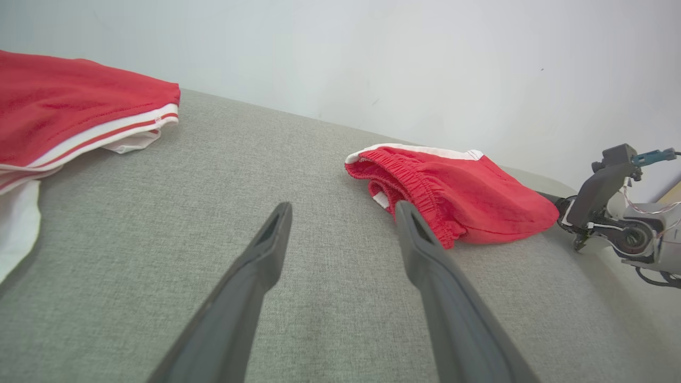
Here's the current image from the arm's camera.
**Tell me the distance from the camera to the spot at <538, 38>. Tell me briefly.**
Roughly 546 millimetres from the viewpoint.

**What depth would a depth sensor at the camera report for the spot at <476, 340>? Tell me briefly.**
I'd say 57 millimetres.

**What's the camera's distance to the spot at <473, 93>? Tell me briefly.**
Somewhere near 611 millimetres.

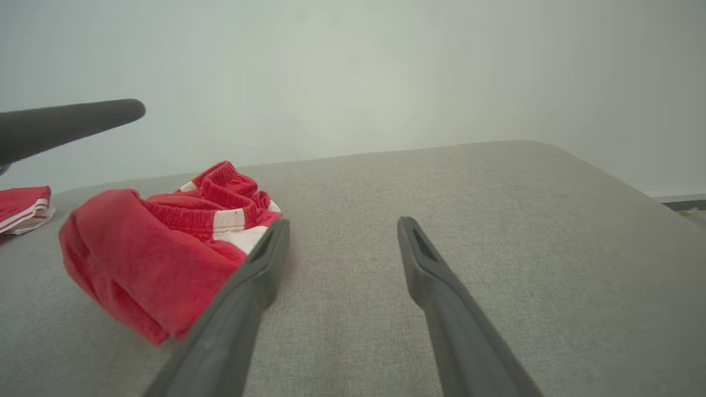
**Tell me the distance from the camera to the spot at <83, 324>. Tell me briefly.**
Roughly 221 millimetres from the viewpoint.

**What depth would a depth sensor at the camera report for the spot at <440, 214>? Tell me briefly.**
I'd say 286 millimetres.

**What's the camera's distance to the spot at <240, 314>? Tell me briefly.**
Somewhere near 70 millimetres.

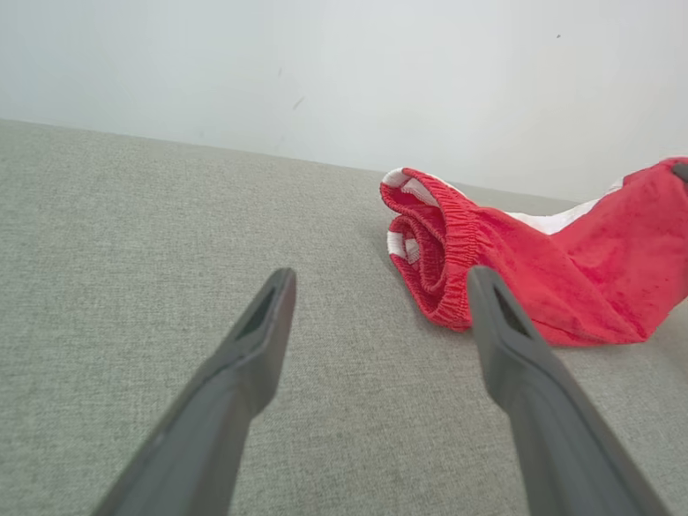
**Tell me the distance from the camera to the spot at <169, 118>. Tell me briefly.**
Roughly 573 millimetres from the viewpoint.

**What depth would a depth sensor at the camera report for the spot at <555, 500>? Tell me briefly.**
I'd say 58 millimetres.

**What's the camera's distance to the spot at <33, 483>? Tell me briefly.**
Somewhere near 139 millimetres.

